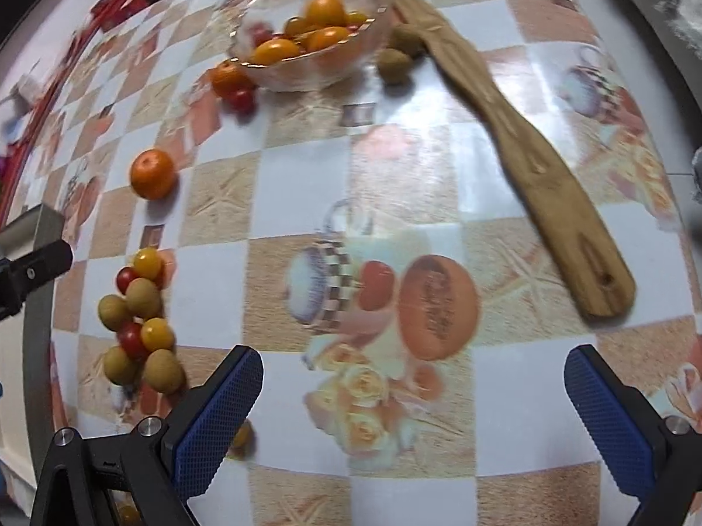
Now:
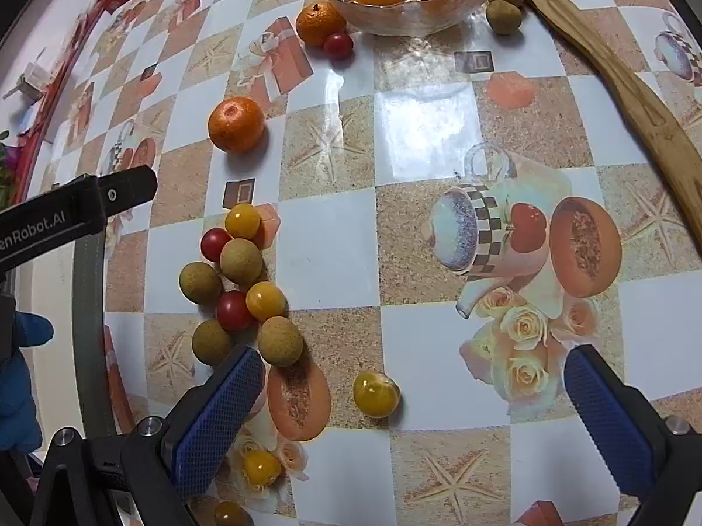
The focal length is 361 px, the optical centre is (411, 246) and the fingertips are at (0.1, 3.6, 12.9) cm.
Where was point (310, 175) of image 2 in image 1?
[202, 225]
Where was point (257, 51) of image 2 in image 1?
[185, 101]
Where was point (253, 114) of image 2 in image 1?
[164, 166]
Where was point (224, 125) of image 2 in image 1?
[139, 175]
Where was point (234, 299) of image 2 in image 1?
[134, 330]
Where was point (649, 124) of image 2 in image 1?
[528, 172]
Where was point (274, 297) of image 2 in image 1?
[162, 332]
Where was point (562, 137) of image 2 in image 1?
[429, 191]
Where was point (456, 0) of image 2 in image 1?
[335, 54]
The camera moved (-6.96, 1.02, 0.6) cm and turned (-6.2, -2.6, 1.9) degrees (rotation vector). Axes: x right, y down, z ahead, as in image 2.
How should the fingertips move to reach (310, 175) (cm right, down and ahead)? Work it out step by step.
In image 1: (202, 225)
Lens distortion: too large to triangulate
Estimated depth ≈ 21.0 cm
Right of the camera ≈ -6.2 cm
Down from the camera ≈ -4.3 cm
Offset = (right, down, depth) - fingertips = (-6.2, -4.3, 21.0) - (0.1, 3.6, 12.9) = (-6.3, -7.9, 8.1) cm
Is that point where the fingertips would close? no
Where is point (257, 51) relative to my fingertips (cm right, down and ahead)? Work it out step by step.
In image 1: (185, 101)
Lens distortion: too large to triangulate
Estimated depth ≈ 24.7 cm
Right of the camera ≈ -12.8 cm
Down from the camera ≈ -16.3 cm
Offset = (right, down, depth) - fingertips = (-12.8, -16.3, 24.7) - (0.1, 3.6, 12.9) = (-12.9, -19.9, 11.8) cm
Is that point where the fingertips would close? no
